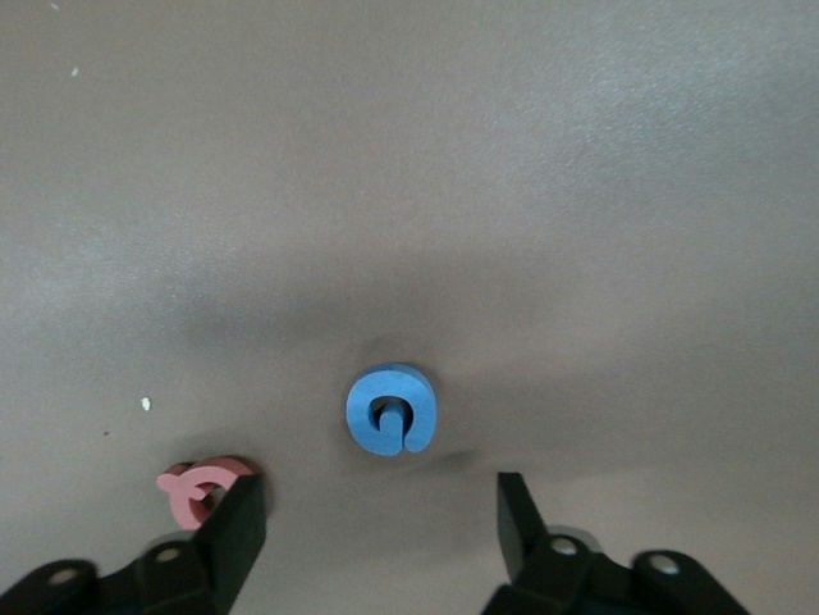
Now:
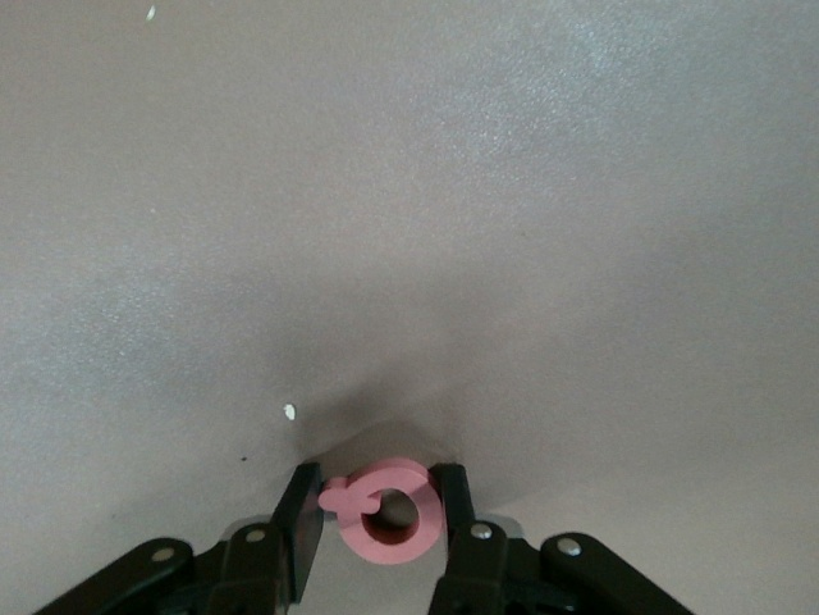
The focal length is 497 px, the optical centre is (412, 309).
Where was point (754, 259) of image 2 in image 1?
[547, 356]
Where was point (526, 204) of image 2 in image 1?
[353, 274]
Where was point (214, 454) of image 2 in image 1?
[83, 424]
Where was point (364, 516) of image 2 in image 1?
[190, 501]
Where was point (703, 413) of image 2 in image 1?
[487, 477]
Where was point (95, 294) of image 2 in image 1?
[7, 281]
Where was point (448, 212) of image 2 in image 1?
[288, 269]
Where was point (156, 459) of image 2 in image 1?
[39, 419]
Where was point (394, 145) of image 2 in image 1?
[251, 207]
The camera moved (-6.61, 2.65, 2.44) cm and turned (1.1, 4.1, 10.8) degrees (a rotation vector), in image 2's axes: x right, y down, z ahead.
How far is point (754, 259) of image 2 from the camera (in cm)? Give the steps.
Same point in image 1: (547, 356)
Lens distortion: small
Without the rotation = (547, 356) rotated by (-1.1, -4.1, -10.8) degrees = (517, 342)
Shift in x = 517 − 754 = -237 px
Pixels from centre = 517 − 412 = 105 px
Depth = (focal length × move right − pixels from centre × move ahead) / shift = (497 × (-6.61) − 105 × 2.44) / (-237) = (-3285.17 − 256.2) / (-237) = -3541.37 / (-237) = 14.9 cm
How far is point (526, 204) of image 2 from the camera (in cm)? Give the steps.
Same point in image 1: (353, 274)
Lens distortion: small
Without the rotation = (353, 274) rotated by (-1.1, -4.1, -10.8) degrees = (312, 298)
Shift in x = 312 − 526 = -214 px
Pixels from centre = 312 − 412 = -100 px
Depth = (focal length × move right − pixels from centre × move ahead) / shift = (497 × (-6.61) − (-100) × 2.44) / (-214) = (-3285.17 − (-244)) / (-214) = -3041.17 / (-214) = 14.2 cm
